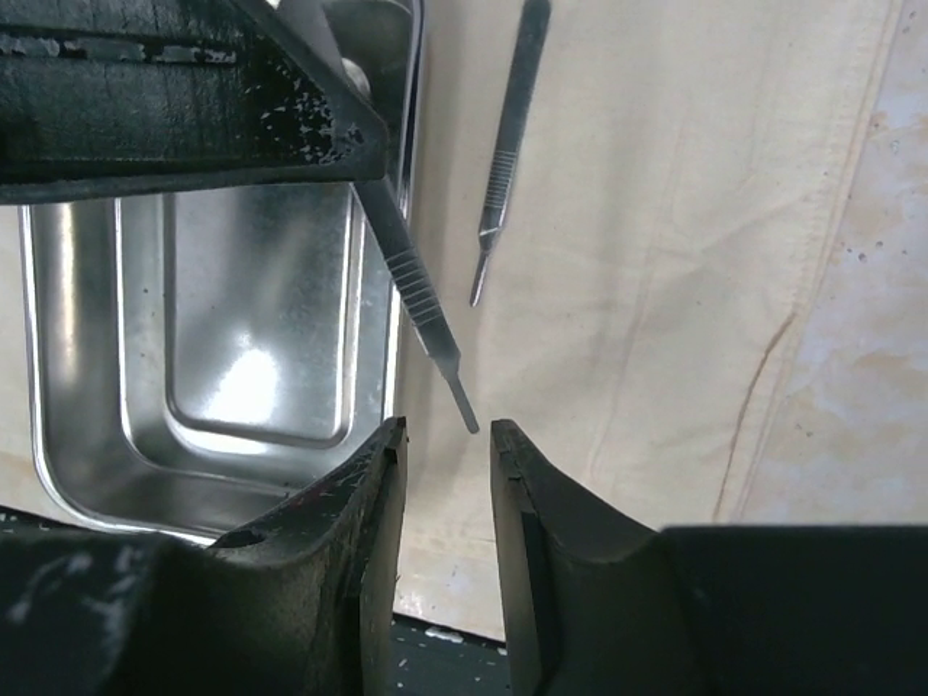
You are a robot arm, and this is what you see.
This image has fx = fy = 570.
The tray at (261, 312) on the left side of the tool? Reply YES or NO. YES
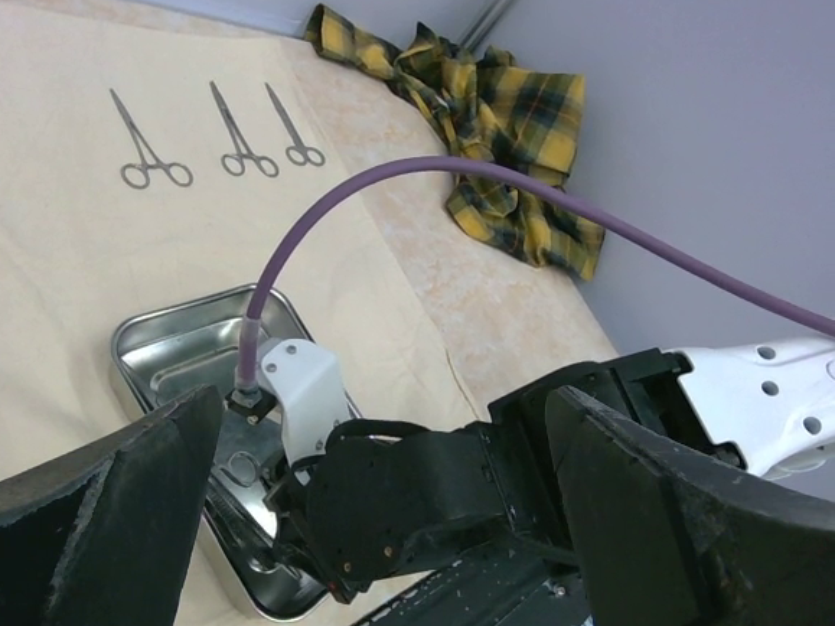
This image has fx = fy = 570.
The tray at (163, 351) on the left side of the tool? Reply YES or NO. YES
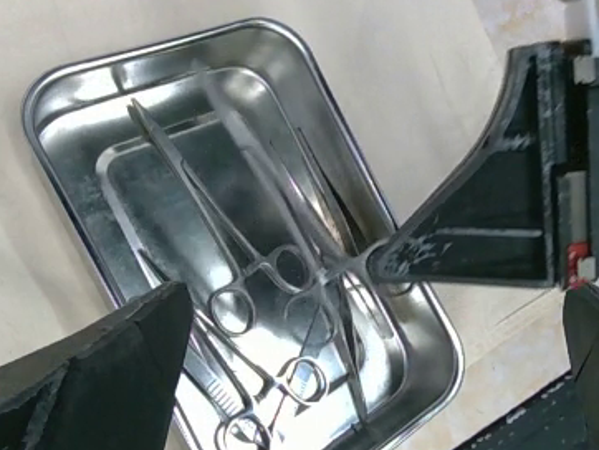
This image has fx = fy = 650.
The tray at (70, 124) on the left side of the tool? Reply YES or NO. YES
